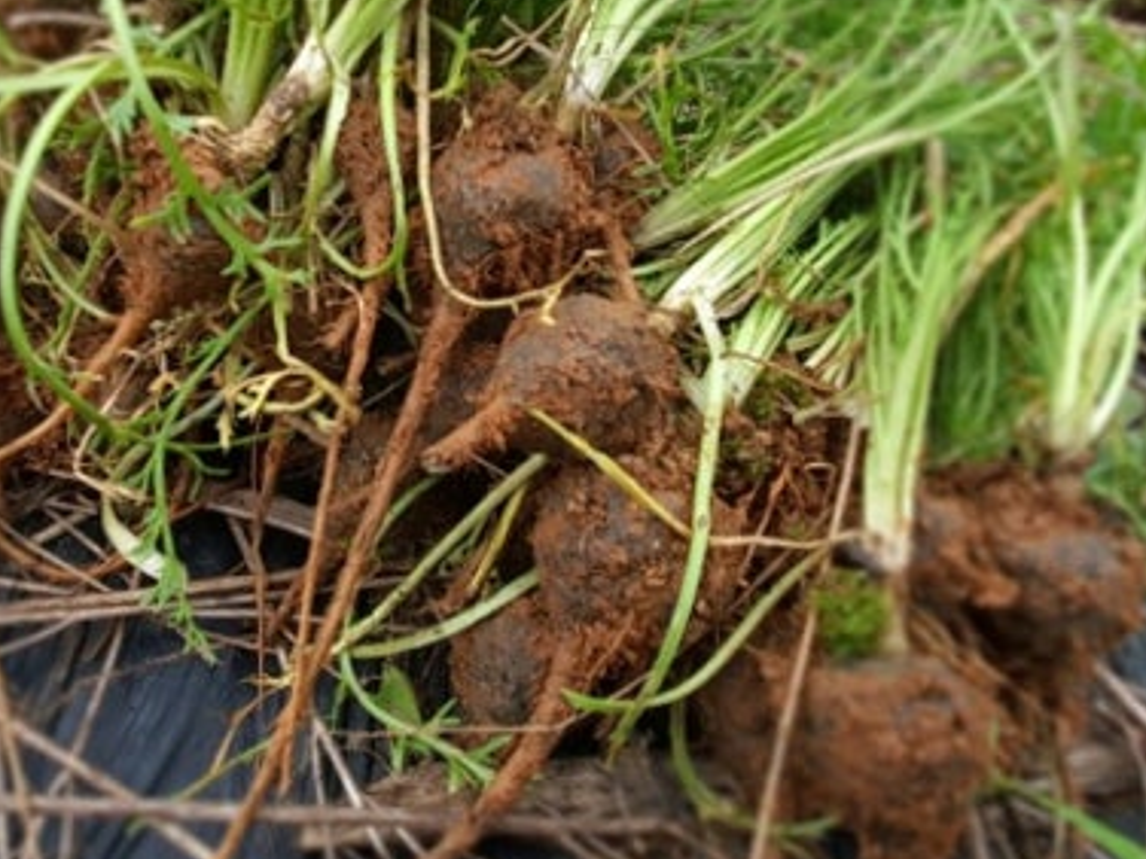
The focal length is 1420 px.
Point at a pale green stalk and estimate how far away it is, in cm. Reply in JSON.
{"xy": [912, 336], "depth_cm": 33.9}
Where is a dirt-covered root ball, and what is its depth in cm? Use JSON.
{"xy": [870, 769], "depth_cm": 30.2}
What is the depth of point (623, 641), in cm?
33.4
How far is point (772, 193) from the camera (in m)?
0.37
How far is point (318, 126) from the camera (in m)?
0.40
